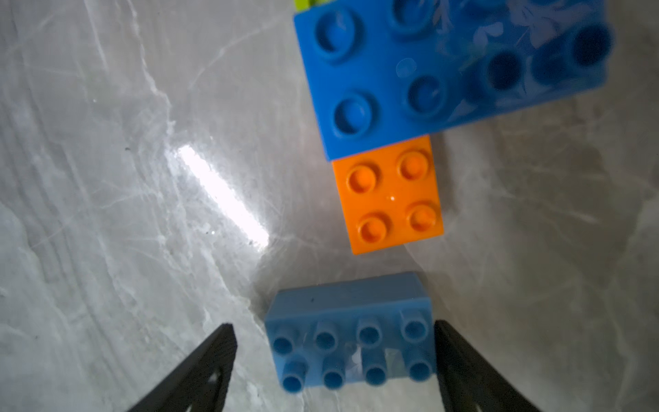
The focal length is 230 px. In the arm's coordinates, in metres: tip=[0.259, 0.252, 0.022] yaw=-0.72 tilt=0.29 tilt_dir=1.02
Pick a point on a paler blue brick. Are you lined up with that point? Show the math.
Paler blue brick: at (351, 343)
Spot straight below the gripper: (329, 337)
Gap right in the picture ≈ 0.009 m
Gap up in the picture ≈ 0.004 m
Picture right, in the arm's axes = (cos(yaw), sin(yaw)) = (cos(-0.72), sin(-0.72)) = (0.752, -0.659)
Picture up, in the arm's axes = (-sin(yaw), cos(yaw)) = (0.659, 0.752)
Move = gap right · picture right + gap up · picture up = 0.009 · (0.752, -0.659) + 0.004 · (0.659, 0.752) = (0.009, -0.003) m
Goal = tip + move = (0.259, 0.252) + (0.009, -0.003) = (0.268, 0.249) m
Distance to move = √(0.009² + (-0.003)²) = 0.009 m
Lined up (within 0.02 m)? 0.009 < 0.02, so yes
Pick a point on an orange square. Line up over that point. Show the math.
Orange square: at (388, 195)
Spot straight below the gripper: (329, 337)
Gap right in the picture ≈ 0.021 m
Gap up in the picture ≈ 0.055 m
Picture right, in the arm's axes = (cos(yaw), sin(yaw)) = (cos(-0.72), sin(-0.72)) = (0.752, -0.659)
Picture up, in the arm's axes = (-sin(yaw), cos(yaw)) = (0.659, 0.752)
Move = gap right · picture right + gap up · picture up = 0.021 · (0.752, -0.659) + 0.055 · (0.659, 0.752) = (0.052, 0.028) m
Goal = tip + move = (0.259, 0.252) + (0.052, 0.028) = (0.311, 0.280) m
Distance to move = √(0.052² + 0.028²) = 0.059 m
Already lined up (within 0.02 m)? 0.059 ≥ 0.02, so no
